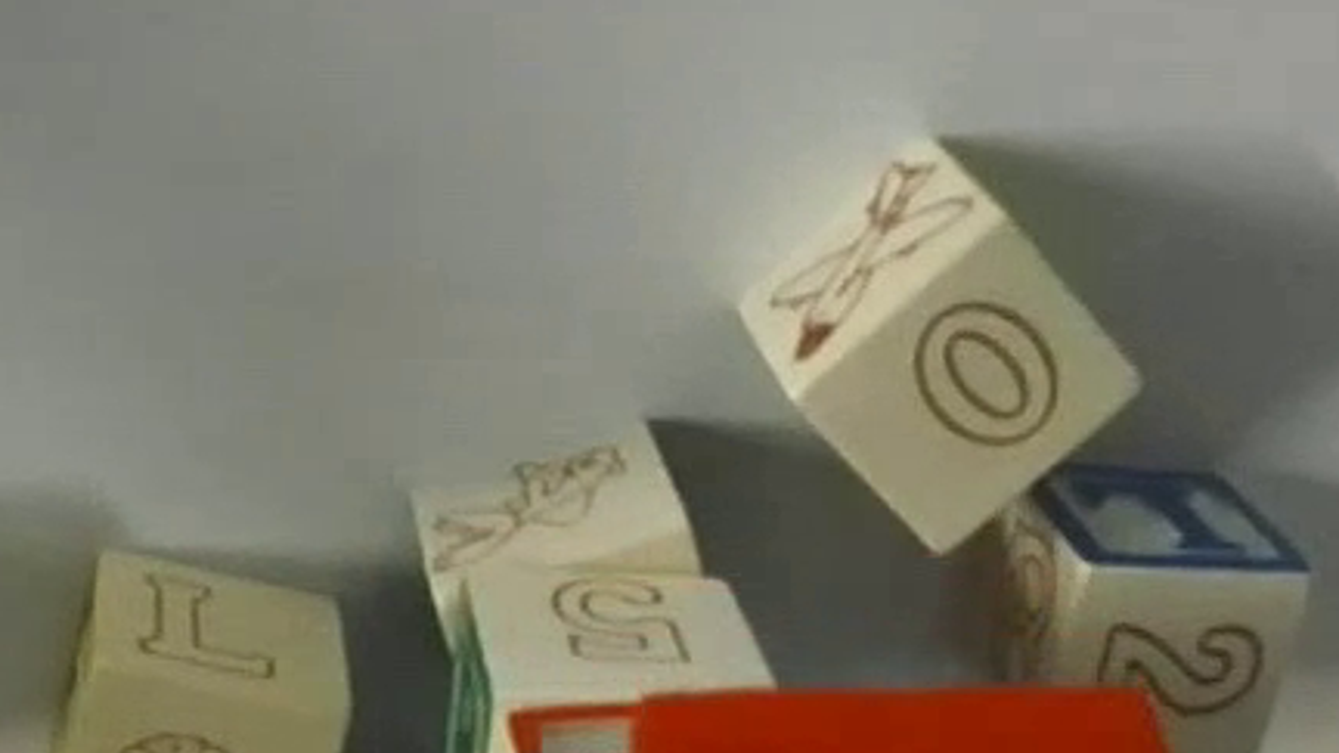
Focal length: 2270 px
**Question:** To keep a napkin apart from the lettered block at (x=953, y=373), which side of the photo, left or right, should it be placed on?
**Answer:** left

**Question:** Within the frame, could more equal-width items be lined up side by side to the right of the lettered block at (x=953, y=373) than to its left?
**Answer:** no

